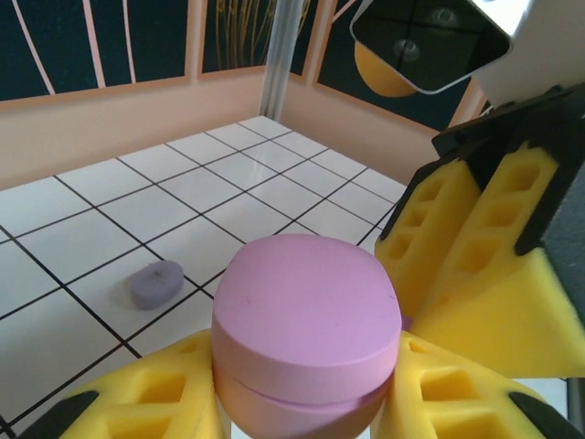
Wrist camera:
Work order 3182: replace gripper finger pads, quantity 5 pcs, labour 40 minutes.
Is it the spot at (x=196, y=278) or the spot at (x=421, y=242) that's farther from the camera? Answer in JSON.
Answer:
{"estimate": "spot at (x=196, y=278)"}
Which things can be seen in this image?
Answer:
Yellow gripper fingers, a pink object, a small lavender object, white tiles, dark wall panels
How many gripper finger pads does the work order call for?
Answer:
5 pcs
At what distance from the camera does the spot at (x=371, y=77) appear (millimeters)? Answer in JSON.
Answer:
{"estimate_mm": 766}
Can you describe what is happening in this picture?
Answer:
Yellow gripper fingers hold a rounded pink object over a white tiled surface, with a small lavender object lying nearby and another yellow-fingered gripper at the right.
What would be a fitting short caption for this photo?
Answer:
Robot gripper holding a rounded pink object
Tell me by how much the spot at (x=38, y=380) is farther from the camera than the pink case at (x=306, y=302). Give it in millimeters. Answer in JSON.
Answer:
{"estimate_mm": 231}
